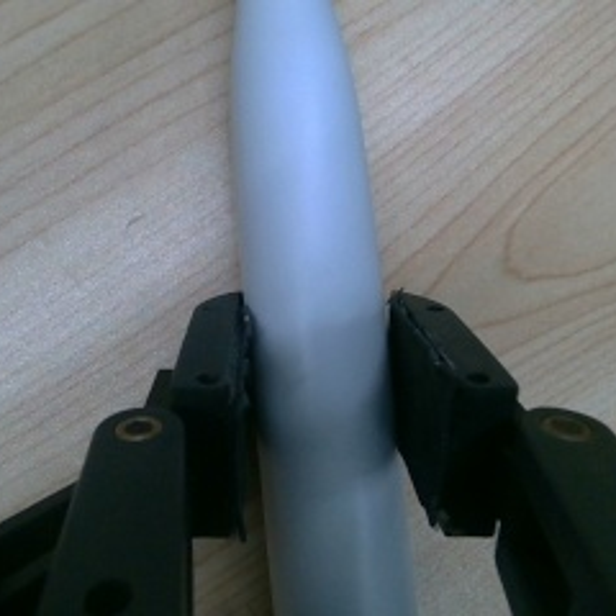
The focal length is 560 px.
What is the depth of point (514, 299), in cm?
11.6
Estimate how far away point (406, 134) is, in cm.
11.6
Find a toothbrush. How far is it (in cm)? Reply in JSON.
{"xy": [309, 260], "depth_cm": 8.4}
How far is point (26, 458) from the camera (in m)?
0.109
